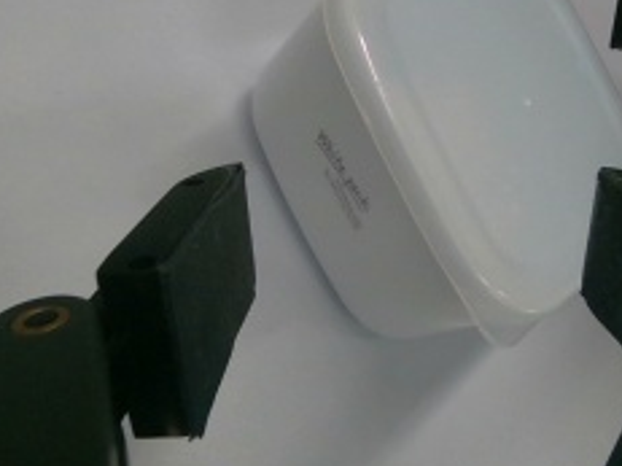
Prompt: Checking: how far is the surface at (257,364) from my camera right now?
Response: It's roughly 6.8 in from the lens.

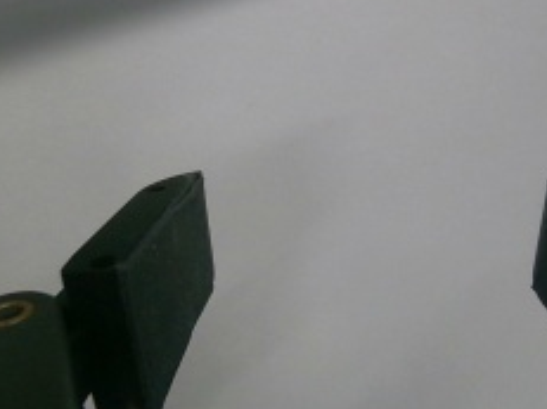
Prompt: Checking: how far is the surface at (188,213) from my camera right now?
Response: It's roughly 3.9 in from the lens.

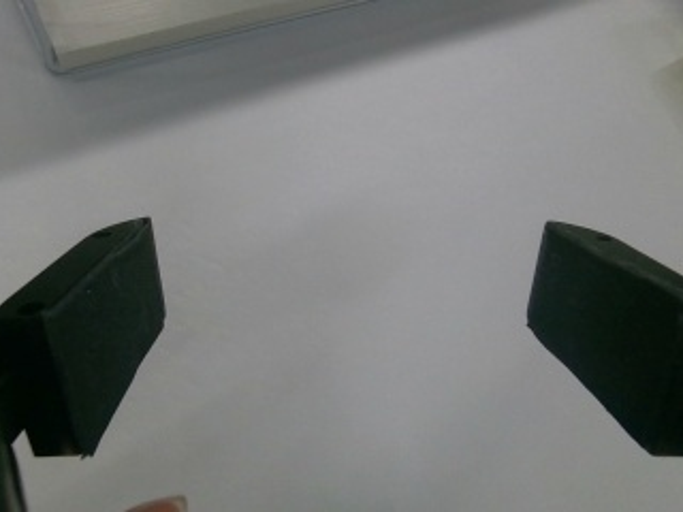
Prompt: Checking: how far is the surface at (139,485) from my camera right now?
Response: It's roughly 6.0 in from the lens.

